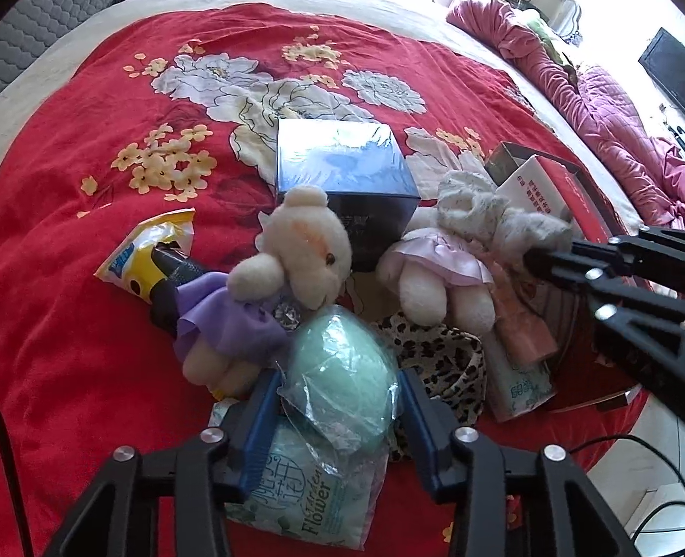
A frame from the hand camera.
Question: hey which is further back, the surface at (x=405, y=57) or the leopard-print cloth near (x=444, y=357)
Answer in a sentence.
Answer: Of the surface at (x=405, y=57) and the leopard-print cloth near (x=444, y=357), the one with the larger depth is the surface at (x=405, y=57).

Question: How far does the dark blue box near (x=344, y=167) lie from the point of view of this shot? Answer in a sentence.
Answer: The distance between the camera and the dark blue box near (x=344, y=167) comes out to 15.7 centimeters.

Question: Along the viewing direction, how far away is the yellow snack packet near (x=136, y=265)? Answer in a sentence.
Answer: Relative to the camera, the yellow snack packet near (x=136, y=265) sits at a depth of 13.0 centimeters.

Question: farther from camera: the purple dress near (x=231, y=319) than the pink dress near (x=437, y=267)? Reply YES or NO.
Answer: NO.

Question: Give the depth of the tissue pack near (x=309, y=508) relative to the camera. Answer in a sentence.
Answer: Relative to the camera, the tissue pack near (x=309, y=508) sits at a depth of 9.4 centimeters.

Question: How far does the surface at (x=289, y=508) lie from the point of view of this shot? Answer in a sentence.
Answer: From the viewpoint of this photo, the surface at (x=289, y=508) is 9.4 centimeters away.

